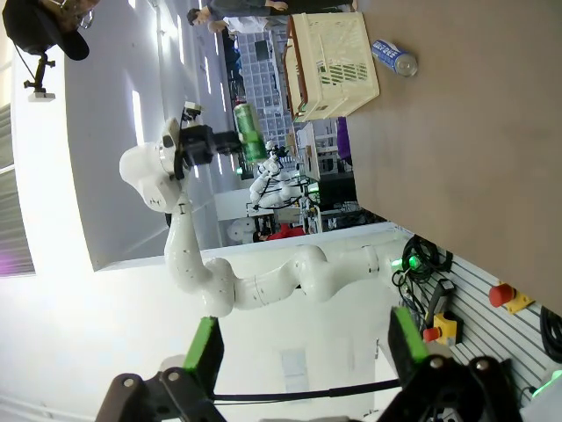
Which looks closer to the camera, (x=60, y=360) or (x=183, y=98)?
(x=60, y=360)

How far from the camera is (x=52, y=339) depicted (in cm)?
210.6

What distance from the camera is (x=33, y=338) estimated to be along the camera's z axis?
6.904 feet

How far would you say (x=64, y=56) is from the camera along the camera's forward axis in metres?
1.701

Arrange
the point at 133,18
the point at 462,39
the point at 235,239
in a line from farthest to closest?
the point at 235,239, the point at 133,18, the point at 462,39

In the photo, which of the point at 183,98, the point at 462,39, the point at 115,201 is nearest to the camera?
the point at 462,39

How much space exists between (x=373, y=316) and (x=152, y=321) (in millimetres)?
1583

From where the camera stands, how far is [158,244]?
134.80 inches

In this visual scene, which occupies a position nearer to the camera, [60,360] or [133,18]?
[60,360]

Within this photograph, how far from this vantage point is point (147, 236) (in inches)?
123.16

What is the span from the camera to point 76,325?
2084mm

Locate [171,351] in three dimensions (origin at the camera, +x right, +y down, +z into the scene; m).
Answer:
(-0.813, 0.988, 2.127)

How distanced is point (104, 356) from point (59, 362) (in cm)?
58.0

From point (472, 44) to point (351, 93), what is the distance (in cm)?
42.4

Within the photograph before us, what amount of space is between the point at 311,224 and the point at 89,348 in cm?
241.1

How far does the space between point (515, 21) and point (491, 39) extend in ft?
0.190

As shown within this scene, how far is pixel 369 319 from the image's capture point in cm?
210.2

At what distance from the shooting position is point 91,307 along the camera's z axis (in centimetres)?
205.6

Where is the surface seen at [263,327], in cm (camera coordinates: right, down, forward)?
(-11.5, 74.8, 208.8)

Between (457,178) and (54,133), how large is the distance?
239.5 cm

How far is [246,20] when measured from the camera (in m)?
2.888

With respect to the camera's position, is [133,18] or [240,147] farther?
[133,18]

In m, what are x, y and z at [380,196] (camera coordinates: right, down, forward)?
(0.301, -0.066, 0.920)
